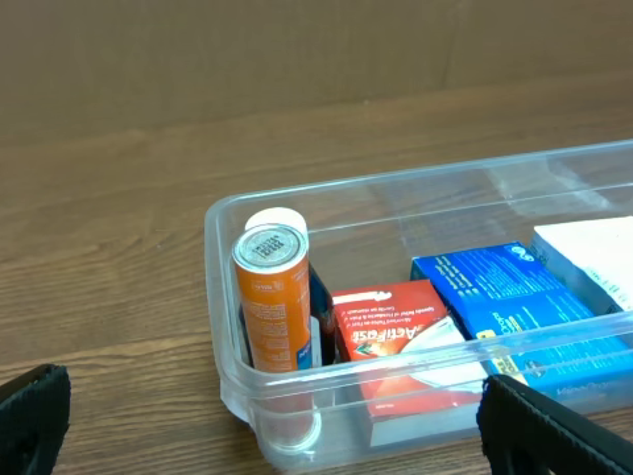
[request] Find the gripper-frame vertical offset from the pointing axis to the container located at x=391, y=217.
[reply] Down by 3.9 centimeters.
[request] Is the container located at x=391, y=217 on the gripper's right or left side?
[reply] Right.
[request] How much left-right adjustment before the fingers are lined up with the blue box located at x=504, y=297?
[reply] Right by 14.3 centimeters.
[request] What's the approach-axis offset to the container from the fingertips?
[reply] Approximately 18.9 centimeters.
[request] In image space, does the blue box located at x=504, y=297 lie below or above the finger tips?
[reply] Above.
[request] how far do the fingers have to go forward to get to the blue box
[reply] Approximately 15.1 centimeters.
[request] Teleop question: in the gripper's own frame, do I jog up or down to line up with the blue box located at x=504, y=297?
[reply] Down.
